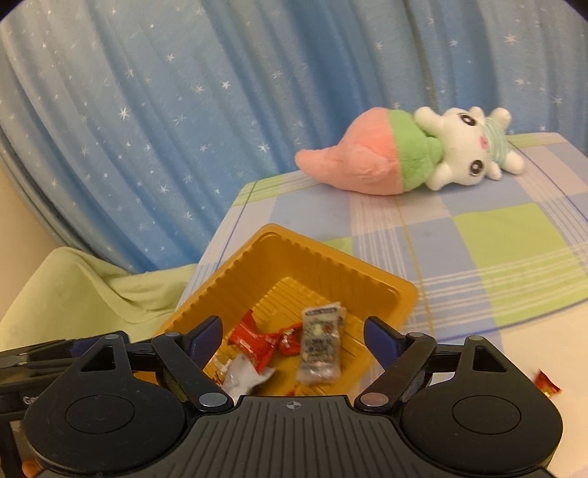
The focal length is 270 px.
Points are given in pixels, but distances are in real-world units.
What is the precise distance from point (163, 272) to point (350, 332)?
762mm

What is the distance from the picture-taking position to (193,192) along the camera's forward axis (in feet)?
2.491

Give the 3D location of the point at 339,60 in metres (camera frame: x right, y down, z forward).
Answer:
(0.106, -0.445, 0.512)

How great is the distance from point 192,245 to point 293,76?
2.102 ft

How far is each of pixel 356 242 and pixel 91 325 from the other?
1.083m

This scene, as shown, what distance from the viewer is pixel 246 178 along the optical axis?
0.699 m

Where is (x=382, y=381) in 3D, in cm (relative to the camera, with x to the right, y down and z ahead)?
(2.4, 3.4, 6.5)

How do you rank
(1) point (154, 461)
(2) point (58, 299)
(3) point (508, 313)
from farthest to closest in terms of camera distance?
(2) point (58, 299) → (3) point (508, 313) → (1) point (154, 461)

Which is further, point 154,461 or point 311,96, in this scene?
point 311,96

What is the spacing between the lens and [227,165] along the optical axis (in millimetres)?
682

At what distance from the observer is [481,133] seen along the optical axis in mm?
306

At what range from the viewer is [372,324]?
0.395 feet

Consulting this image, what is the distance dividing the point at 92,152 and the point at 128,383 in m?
0.975

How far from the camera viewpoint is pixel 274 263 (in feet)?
1.157

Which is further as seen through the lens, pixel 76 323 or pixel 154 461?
pixel 76 323

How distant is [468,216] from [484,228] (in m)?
0.032

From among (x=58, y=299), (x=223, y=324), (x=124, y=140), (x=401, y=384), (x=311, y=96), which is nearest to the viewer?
(x=401, y=384)

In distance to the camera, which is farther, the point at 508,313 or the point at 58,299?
the point at 58,299

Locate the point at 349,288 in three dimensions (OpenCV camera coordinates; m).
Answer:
(0.056, 0.034, 0.271)

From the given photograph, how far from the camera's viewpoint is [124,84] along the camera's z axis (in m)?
0.515

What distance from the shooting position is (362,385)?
235 mm

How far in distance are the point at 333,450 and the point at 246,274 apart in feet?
0.989

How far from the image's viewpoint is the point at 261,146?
616mm
